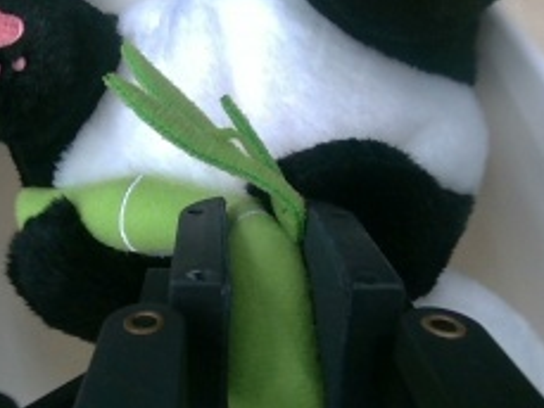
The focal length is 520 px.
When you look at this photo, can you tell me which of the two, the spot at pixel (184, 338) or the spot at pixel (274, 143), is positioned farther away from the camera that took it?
spot at pixel (274, 143)

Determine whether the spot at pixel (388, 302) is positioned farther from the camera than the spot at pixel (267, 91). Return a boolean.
False

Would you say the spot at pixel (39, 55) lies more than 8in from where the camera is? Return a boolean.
False

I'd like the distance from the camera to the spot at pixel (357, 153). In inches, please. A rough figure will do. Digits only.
5

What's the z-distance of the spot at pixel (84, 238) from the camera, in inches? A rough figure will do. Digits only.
5

